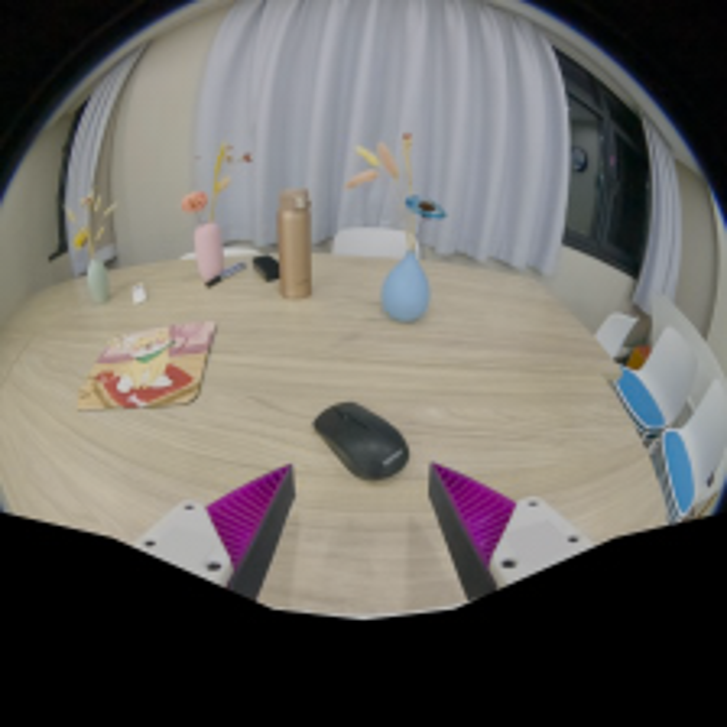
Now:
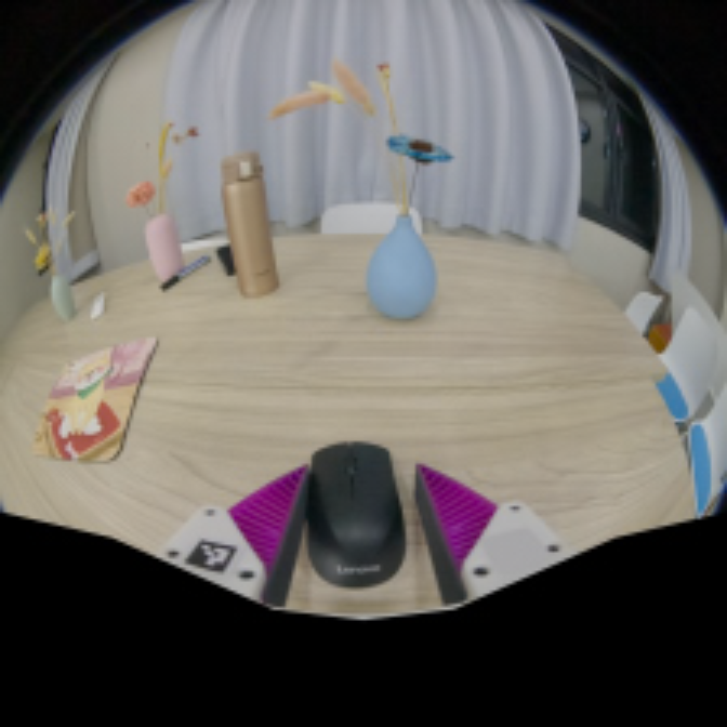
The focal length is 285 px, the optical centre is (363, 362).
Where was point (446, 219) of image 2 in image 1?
[441, 246]
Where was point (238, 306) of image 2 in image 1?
[282, 305]
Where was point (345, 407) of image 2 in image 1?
[369, 370]
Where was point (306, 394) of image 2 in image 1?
[343, 362]
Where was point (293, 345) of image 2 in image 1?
[330, 334]
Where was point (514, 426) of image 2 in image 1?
[478, 389]
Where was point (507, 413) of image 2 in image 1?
[474, 382]
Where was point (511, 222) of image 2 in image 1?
[498, 250]
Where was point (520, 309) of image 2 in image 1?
[492, 321]
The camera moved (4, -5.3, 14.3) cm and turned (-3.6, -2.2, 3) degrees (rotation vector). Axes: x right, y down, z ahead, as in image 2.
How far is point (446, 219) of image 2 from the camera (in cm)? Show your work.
Match in image 1: (441, 246)
Lens distortion: too large to triangulate
Depth by eye ≈ 90.0 cm
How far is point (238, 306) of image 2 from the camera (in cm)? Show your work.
Match in image 1: (282, 305)
Lens distortion: too large to triangulate
Depth by eye ≈ 38.3 cm
